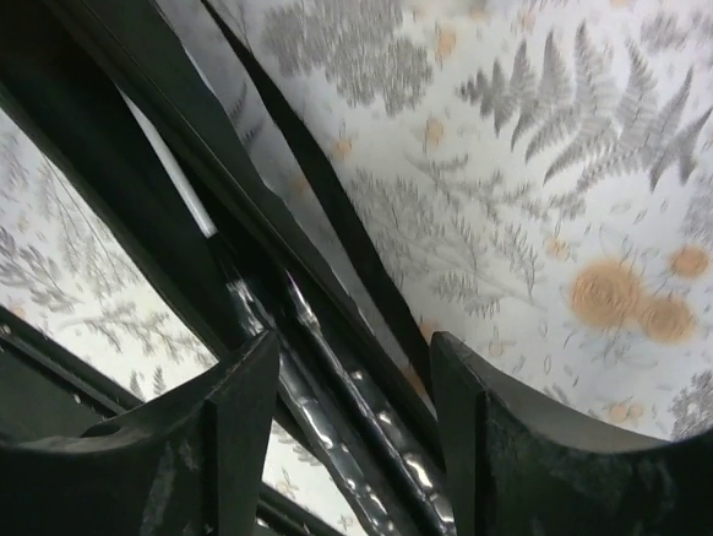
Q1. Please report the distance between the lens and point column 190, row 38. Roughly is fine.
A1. 0.34 m

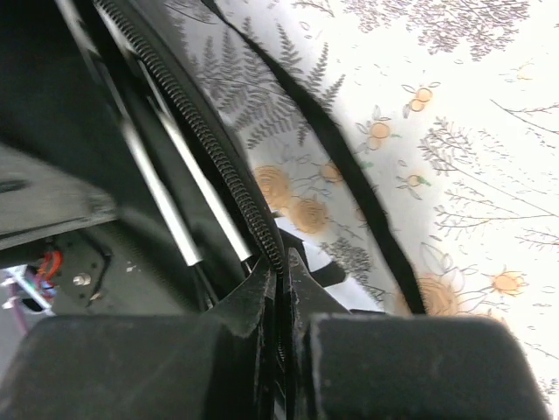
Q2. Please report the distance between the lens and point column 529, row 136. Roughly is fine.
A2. 0.21 m

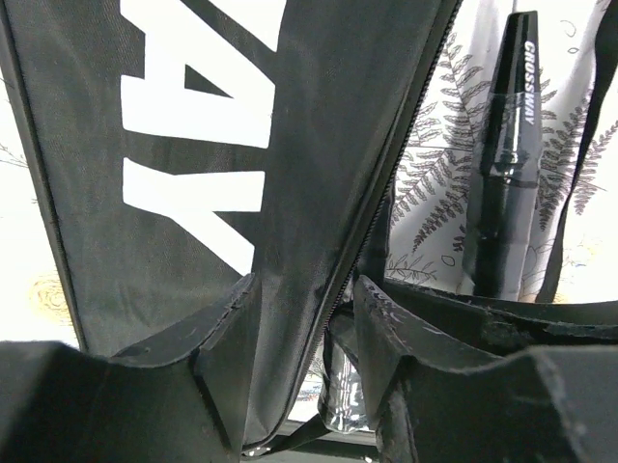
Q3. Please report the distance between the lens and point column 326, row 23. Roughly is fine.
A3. 0.13 m

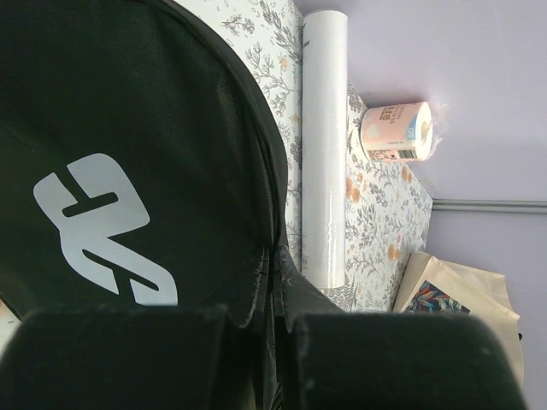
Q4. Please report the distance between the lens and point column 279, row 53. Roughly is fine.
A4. 0.46 m

